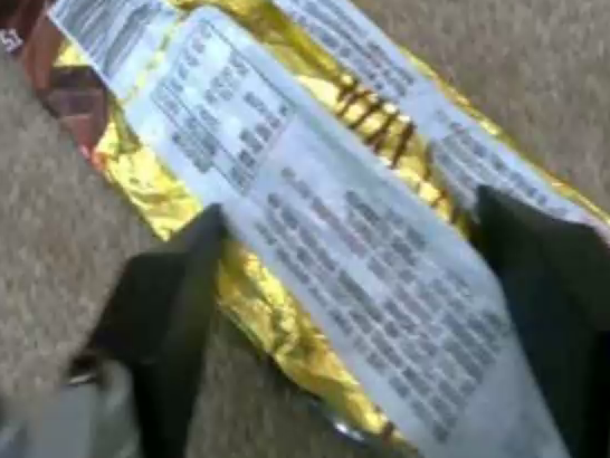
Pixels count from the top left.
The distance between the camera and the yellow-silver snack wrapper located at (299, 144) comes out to 0.13 m.
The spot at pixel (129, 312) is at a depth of 0.09 m.
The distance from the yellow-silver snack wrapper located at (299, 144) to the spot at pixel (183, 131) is 0.03 m.
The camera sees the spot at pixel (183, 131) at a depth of 0.14 m.
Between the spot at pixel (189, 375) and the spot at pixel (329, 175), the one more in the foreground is the spot at pixel (189, 375).
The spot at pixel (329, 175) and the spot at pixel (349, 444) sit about 0.05 m from each other.
